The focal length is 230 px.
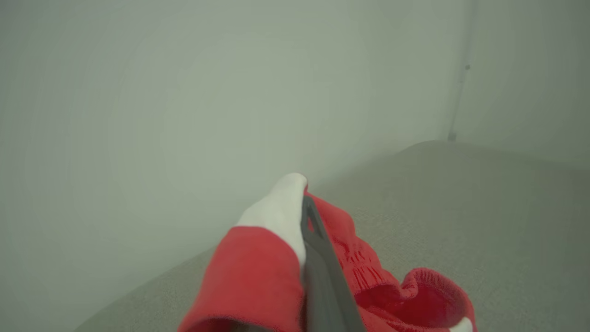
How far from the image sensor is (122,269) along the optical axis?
0.396 m

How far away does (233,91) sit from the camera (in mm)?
429

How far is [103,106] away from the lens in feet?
0.991

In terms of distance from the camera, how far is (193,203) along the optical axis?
0.435m

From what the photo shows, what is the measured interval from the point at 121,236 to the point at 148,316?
0.173m

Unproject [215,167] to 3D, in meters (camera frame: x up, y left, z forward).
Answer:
(0.031, 0.154, 0.445)

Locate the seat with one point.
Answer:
[461, 207]

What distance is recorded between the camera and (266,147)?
513 millimetres

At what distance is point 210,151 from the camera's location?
1.420ft

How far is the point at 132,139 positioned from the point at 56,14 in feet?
0.533

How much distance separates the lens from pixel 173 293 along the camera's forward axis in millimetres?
285

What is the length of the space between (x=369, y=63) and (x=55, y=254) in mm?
736

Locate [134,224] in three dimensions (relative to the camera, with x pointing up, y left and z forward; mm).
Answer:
(-70, 268, 377)

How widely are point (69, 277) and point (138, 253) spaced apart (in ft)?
0.325

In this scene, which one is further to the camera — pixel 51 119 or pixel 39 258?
pixel 39 258

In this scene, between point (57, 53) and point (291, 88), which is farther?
point (291, 88)

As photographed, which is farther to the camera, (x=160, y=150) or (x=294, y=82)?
(x=294, y=82)

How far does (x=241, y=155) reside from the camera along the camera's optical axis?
1.564ft
